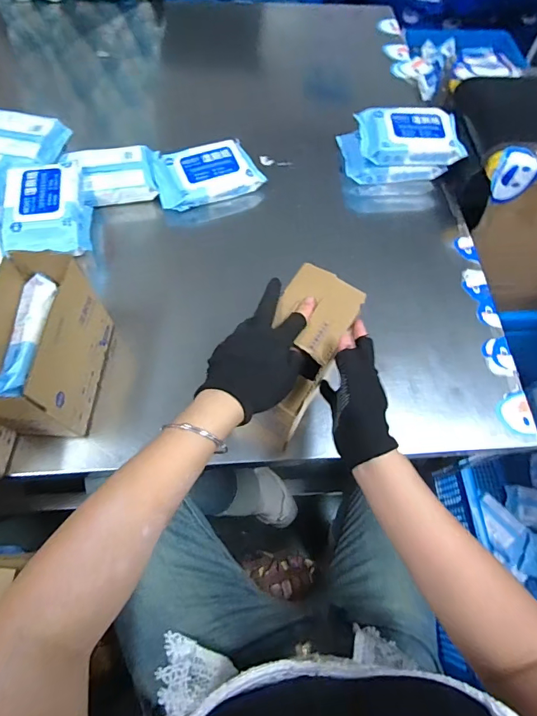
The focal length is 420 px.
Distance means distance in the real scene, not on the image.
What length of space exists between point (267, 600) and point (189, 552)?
0.125 metres

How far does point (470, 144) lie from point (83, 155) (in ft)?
2.263

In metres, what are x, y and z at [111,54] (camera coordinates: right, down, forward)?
(-0.410, -0.793, 1.105)

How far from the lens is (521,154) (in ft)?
2.213

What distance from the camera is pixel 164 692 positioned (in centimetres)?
49.5

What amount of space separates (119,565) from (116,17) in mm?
1258

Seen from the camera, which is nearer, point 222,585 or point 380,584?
point 222,585

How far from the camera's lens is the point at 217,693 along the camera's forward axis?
0.288 metres

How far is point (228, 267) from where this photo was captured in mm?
722

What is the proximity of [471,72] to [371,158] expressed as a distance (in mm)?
279

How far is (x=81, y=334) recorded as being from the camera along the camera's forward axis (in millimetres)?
532

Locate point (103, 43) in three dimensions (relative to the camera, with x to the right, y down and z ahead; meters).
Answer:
(-0.416, -0.793, 1.068)

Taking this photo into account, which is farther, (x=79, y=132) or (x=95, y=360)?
(x=79, y=132)

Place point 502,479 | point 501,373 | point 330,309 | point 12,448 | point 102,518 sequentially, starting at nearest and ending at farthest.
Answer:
1. point 102,518
2. point 330,309
3. point 12,448
4. point 501,373
5. point 502,479

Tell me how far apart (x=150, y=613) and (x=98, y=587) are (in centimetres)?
29.8

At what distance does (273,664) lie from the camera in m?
0.337

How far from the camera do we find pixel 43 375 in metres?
0.454

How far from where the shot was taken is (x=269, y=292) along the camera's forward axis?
479 millimetres

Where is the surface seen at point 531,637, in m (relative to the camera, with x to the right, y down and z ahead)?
(0.218, 0.232, 0.351)

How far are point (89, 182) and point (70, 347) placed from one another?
1.109 ft

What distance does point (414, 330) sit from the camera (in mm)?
652

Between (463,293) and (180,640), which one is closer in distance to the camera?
(180,640)

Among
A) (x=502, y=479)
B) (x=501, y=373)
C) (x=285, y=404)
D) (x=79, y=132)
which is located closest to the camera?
(x=285, y=404)
